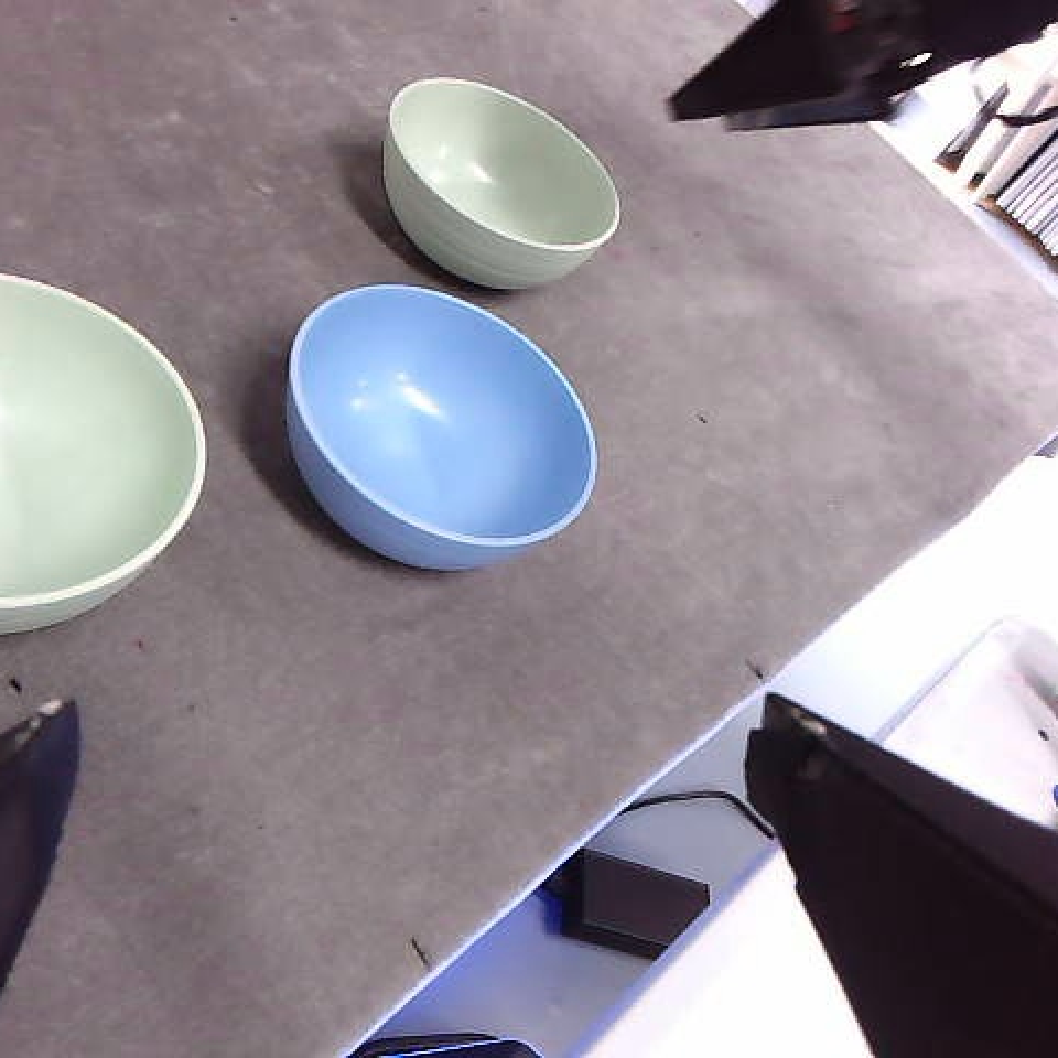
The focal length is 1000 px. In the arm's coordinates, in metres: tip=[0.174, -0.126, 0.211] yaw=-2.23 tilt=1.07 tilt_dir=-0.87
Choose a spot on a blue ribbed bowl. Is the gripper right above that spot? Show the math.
Blue ribbed bowl: at (439, 424)
Where the gripper would land: below the picture
Gap right in the picture ≈ 0.085 m
Gap up in the picture ≈ 0.275 m
Picture right, in the arm's axes = (cos(yaw), sin(yaw)) = (cos(-2.23), sin(-2.23)) = (-0.612, -0.790)
Picture up, in the arm's axes = (-sin(yaw), cos(yaw)) = (0.790, -0.612)
Move = gap right × picture right + gap up × picture up = 0.085 × (-0.612, -0.790) + 0.275 × (0.790, -0.612) = (0.165, -0.235) m
Target = tip + move = (0.174, -0.126) + (0.165, -0.235) = (0.339, -0.361) m
Length of the move = √(0.165² + (-0.235)²) = 0.287 m
Lined up (within 0.02 m)? 0.287 ≥ 0.02, so no
